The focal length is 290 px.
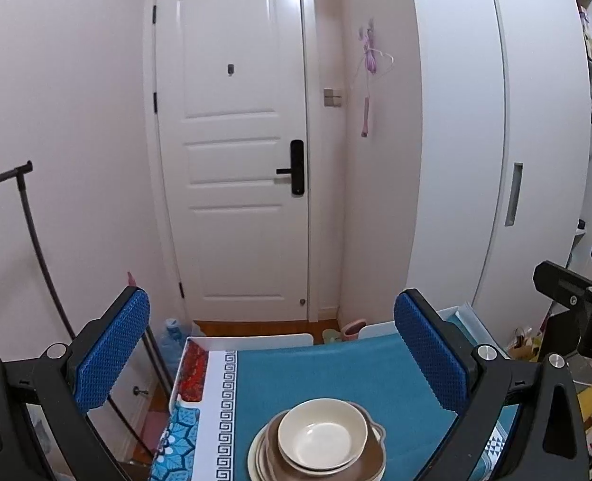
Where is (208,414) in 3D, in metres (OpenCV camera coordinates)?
(-0.156, 0.334, 0.462)

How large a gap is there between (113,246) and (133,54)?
0.840m

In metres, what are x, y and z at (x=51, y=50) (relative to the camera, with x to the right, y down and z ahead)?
(-0.670, -0.513, 0.457)

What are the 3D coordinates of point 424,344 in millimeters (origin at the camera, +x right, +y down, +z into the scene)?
(44, 36, 88)

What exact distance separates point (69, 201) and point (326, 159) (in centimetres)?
108.8

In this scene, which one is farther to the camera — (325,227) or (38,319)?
(325,227)

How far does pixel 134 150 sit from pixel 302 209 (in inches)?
33.07

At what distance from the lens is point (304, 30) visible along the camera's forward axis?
1082 mm

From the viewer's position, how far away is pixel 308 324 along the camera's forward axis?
5.616ft

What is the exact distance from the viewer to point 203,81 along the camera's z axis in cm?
112.5

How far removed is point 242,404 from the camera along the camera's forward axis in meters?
0.495

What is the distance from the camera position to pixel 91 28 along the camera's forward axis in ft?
1.970

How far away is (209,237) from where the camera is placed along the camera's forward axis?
141.9cm

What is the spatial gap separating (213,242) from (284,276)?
417 mm

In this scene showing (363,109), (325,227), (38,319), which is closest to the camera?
(38,319)

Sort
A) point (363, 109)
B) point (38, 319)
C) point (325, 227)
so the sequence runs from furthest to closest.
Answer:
1. point (325, 227)
2. point (363, 109)
3. point (38, 319)

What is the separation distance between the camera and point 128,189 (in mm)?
1059

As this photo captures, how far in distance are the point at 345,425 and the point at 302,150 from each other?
1.147 metres

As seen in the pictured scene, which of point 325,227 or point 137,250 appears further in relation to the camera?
point 325,227

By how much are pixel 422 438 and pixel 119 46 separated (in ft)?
4.970

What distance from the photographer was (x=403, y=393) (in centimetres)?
51.4

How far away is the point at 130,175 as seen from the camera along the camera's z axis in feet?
3.490

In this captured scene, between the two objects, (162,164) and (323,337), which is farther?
(323,337)
